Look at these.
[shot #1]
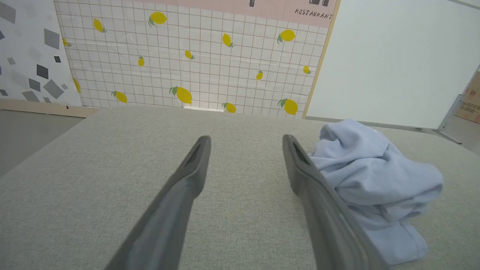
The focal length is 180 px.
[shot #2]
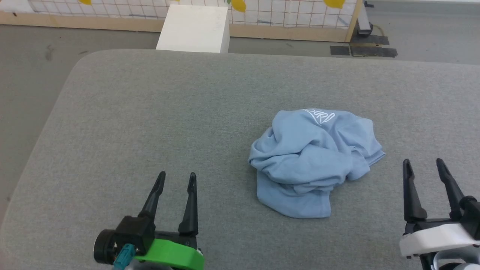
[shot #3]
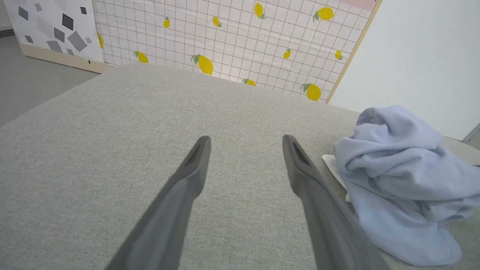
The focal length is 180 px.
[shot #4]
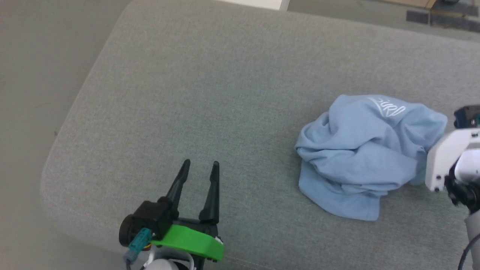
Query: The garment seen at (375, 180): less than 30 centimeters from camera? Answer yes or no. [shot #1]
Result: Yes
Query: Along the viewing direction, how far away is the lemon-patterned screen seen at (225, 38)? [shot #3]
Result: Roughly 85.6 centimeters.
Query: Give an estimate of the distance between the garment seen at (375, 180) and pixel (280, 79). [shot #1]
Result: I get 81.7 centimeters.
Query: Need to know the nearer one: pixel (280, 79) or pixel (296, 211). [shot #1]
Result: Pixel (296, 211), it seems.
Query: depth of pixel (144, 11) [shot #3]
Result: The camera is 81.9 centimeters from pixel (144, 11).
